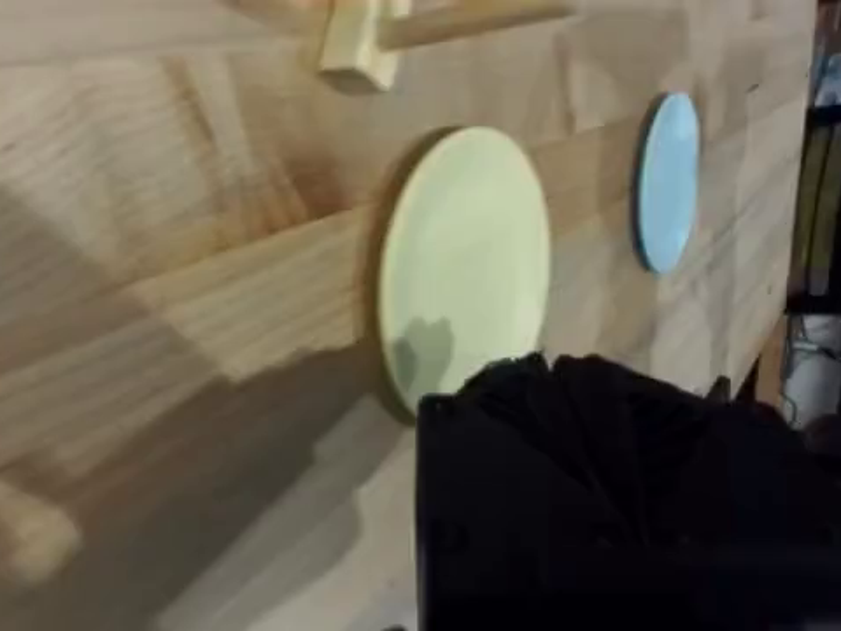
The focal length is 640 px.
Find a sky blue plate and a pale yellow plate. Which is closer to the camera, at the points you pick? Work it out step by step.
Sky blue plate: pixel (668, 181), depth ≈ 41.7 cm
Pale yellow plate: pixel (465, 263), depth ≈ 24.3 cm
Comparison: 24.3 < 41.7
Answer: pale yellow plate
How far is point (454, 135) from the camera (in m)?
0.219
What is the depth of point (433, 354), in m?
0.234
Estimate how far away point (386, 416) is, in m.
0.219
